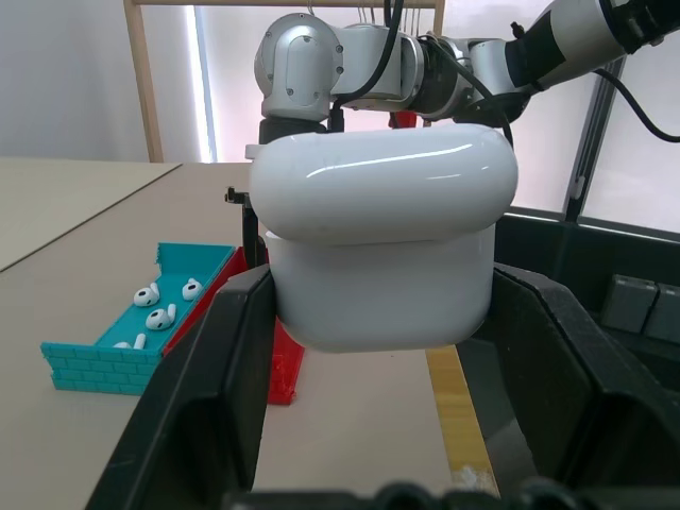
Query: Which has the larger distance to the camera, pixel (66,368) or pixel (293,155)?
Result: pixel (66,368)
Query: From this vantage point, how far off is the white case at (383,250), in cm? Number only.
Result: 8.4
